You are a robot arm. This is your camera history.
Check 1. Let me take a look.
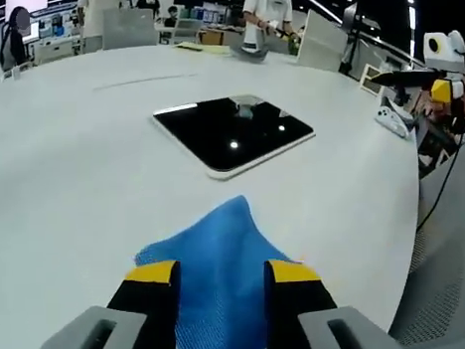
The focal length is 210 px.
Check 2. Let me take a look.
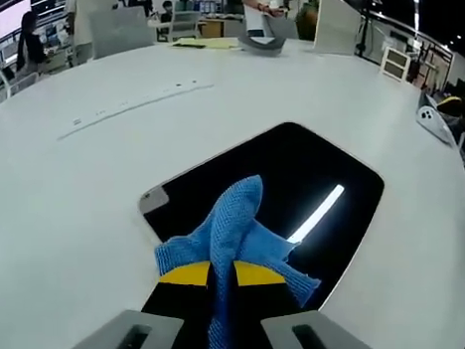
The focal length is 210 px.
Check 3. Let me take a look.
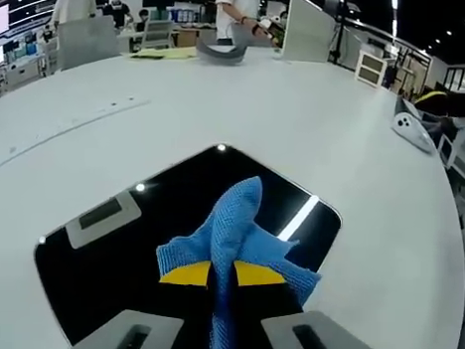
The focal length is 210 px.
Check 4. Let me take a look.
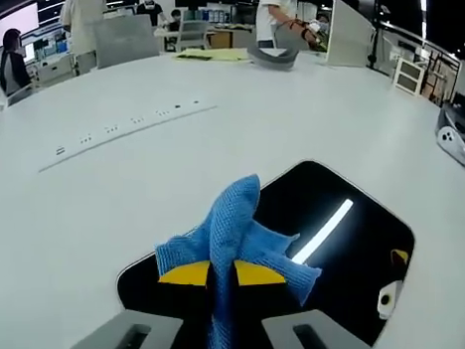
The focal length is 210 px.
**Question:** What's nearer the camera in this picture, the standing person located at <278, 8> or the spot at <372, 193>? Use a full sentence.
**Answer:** When the standing person located at <278, 8> and the spot at <372, 193> are compared by distance to the camera, the closer is the spot at <372, 193>.

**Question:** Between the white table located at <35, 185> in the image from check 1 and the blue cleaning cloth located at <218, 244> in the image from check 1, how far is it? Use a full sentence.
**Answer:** The 3D distance between the blue cleaning cloth located at <218, 244> in the image from check 1 and the white table located at <35, 185> in the image from check 1 comes to 20.5 centimeters.

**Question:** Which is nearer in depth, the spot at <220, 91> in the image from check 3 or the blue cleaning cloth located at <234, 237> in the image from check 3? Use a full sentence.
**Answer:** Between the spot at <220, 91> in the image from check 3 and the blue cleaning cloth located at <234, 237> in the image from check 3, the lens is nearest to the blue cleaning cloth located at <234, 237> in the image from check 3.

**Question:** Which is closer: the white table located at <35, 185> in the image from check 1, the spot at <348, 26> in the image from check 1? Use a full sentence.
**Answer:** Comparing the white table located at <35, 185> in the image from check 1 and the spot at <348, 26> in the image from check 1, the smaller distance from the camera belongs to the white table located at <35, 185> in the image from check 1.

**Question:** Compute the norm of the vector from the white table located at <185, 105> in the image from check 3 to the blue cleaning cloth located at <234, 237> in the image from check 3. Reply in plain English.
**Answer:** Straight-line distance, the white table located at <185, 105> in the image from check 3 to the blue cleaning cloth located at <234, 237> in the image from check 3: 26.4 centimeters.

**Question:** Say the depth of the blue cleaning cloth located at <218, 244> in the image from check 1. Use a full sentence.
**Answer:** The depth at the blue cleaning cloth located at <218, 244> in the image from check 1 is 14.0 centimeters.

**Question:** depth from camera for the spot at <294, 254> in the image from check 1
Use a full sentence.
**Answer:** The spot at <294, 254> in the image from check 1 appears at a camera distance of 16.5 centimeters.

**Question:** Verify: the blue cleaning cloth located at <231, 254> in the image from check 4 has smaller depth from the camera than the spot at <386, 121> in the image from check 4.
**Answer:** Yes

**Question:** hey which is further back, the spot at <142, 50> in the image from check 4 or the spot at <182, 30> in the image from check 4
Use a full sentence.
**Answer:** Between the spot at <142, 50> in the image from check 4 and the spot at <182, 30> in the image from check 4, the object deeper in the scene is the spot at <182, 30> in the image from check 4.

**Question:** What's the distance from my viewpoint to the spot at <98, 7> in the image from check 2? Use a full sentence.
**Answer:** The photo places the spot at <98, 7> in the image from check 2 at a depth of 116.5 centimeters.

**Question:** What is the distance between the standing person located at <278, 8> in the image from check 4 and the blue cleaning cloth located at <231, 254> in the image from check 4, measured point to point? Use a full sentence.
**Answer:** Between the standing person located at <278, 8> in the image from check 4 and the blue cleaning cloth located at <231, 254> in the image from check 4, the distance is 152.8 centimeters.

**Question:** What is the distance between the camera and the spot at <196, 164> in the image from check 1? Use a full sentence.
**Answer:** The camera is separated from the spot at <196, 164> in the image from check 1 by 22.9 centimeters.

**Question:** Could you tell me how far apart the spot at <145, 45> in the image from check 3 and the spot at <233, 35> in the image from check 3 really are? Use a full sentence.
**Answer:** The distance of the spot at <145, 45> in the image from check 3 from the spot at <233, 35> in the image from check 3 is about 177.4 centimeters.

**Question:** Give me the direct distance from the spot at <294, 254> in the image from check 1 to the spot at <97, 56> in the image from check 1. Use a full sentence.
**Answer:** The distance of the spot at <294, 254> in the image from check 1 from the spot at <97, 56> in the image from check 1 is about 93.8 centimeters.

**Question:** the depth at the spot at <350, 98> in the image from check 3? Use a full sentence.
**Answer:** The camera sees the spot at <350, 98> in the image from check 3 at a depth of 55.8 centimeters.

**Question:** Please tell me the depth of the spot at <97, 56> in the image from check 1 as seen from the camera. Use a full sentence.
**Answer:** From the lens, the spot at <97, 56> in the image from check 1 is about 62.8 centimeters away.

